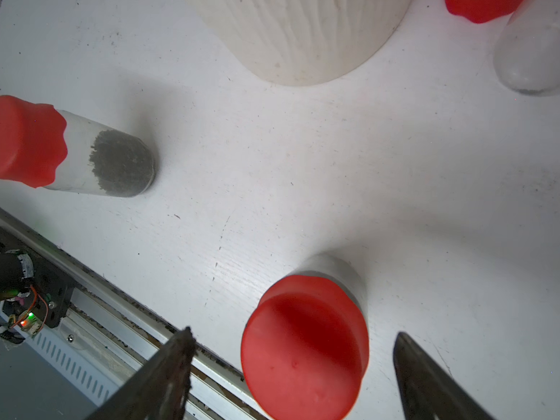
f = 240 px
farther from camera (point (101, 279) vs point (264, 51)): point (101, 279)
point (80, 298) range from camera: 35.5 cm
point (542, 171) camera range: 19.5 cm
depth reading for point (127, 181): 28.5 cm
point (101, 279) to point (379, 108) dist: 40.8 cm
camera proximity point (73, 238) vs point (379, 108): point (379, 108)
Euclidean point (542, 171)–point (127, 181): 40.7 cm
